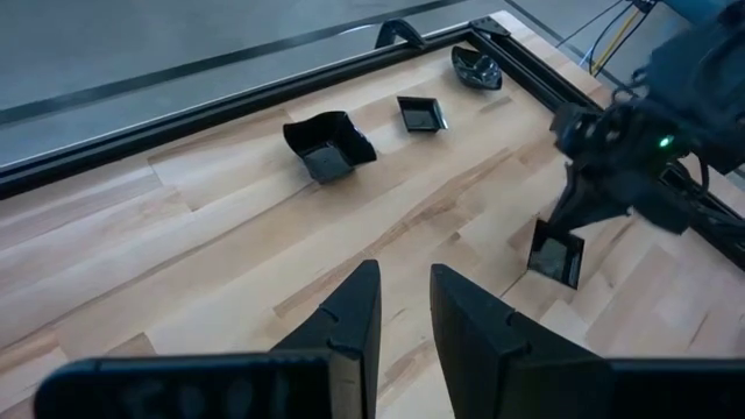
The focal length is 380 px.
please estimate depth for the dark mini plate at (420, 108)
A) 168.1 cm
B) 54.2 cm
C) 95.5 cm
Answer: B) 54.2 cm
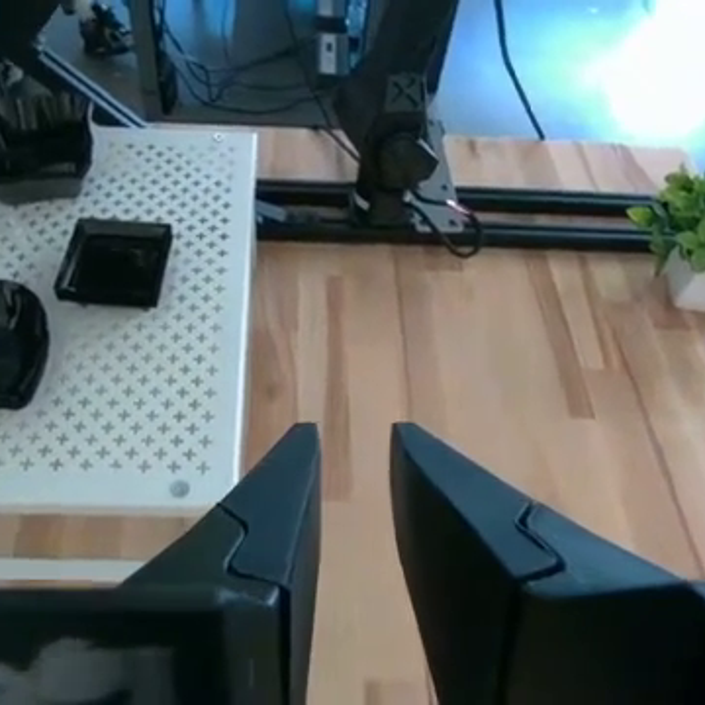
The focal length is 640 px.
please estimate depth for the small black square mini plate
A) 18.6 cm
B) 40.8 cm
Answer: B) 40.8 cm
